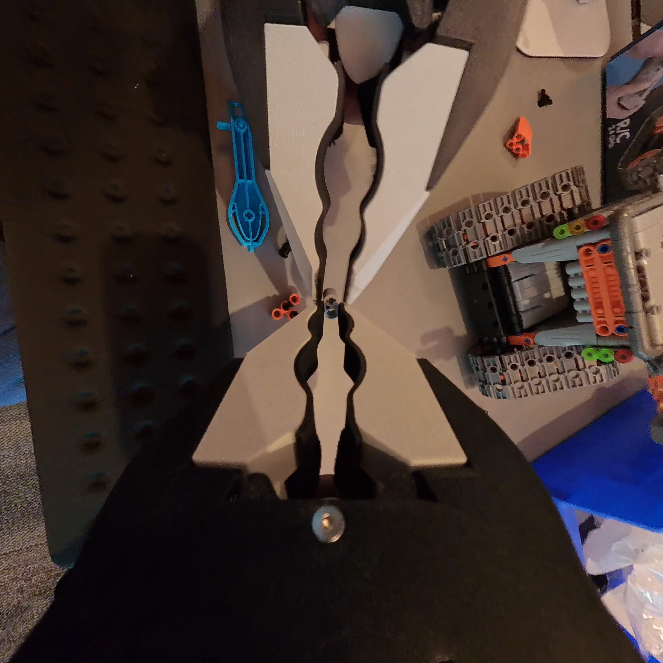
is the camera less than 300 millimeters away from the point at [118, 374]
Yes.
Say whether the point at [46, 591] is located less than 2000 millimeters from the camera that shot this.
Yes.
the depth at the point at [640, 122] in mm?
292 millimeters.
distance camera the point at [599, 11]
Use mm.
314 millimeters.
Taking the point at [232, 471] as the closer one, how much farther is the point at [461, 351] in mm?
194 millimeters.
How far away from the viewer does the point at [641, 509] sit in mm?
197 millimeters.
